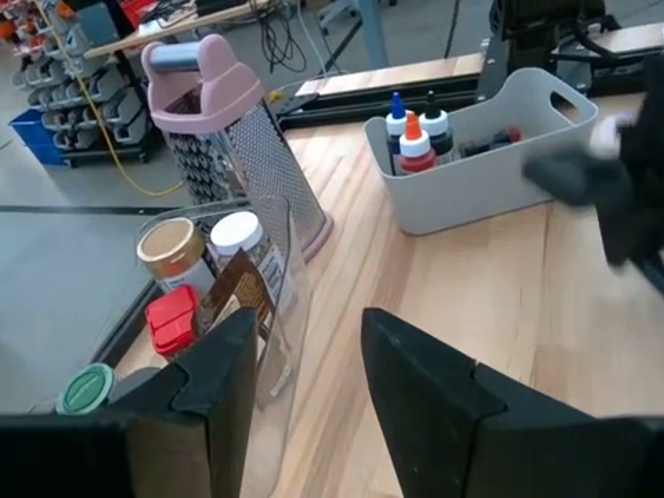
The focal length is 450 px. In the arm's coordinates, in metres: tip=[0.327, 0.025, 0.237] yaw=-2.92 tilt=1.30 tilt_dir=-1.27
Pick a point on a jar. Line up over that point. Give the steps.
Jar: pixel (173, 242)
Going straight down, the gripper lands: below the image
Error right in the image: about -0.138 m
Error up in the image: about 0.255 m
Image right, in the arm's axes = (cos(yaw), sin(yaw)) = (cos(-2.92), sin(-2.92)) = (-0.976, -0.220)
Image up, in the arm's axes = (-sin(yaw), cos(yaw)) = (0.220, -0.976)
Move = error right * image right + error up * image up = -0.138 * (-0.976, -0.220) + 0.255 * (0.220, -0.976) = (0.191, -0.219) m
Goal = tip + move = (0.327, 0.025) + (0.191, -0.219) = (0.518, -0.194) m
Distance to move = sqrt(0.191^2 + (-0.219)^2) = 0.291 m
Lined up already (within 0.02 m)? 0.291 >= 0.02, so no
